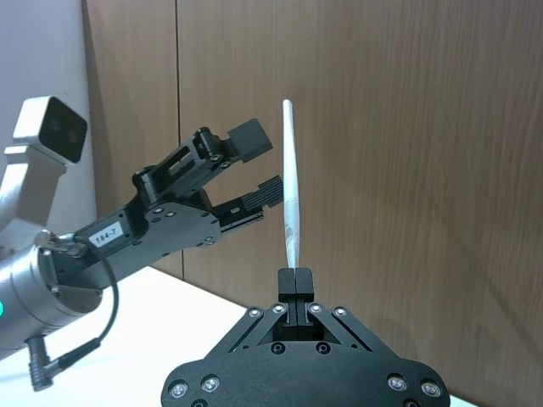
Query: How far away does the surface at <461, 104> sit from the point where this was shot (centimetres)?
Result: 33.7 centimetres
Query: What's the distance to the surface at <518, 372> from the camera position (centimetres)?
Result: 34.2 centimetres
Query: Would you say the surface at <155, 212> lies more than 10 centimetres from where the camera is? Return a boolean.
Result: true
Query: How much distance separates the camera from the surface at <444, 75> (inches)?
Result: 13.5 inches
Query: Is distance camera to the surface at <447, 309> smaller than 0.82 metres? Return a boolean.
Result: true
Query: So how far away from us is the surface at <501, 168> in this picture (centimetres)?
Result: 32.4 centimetres
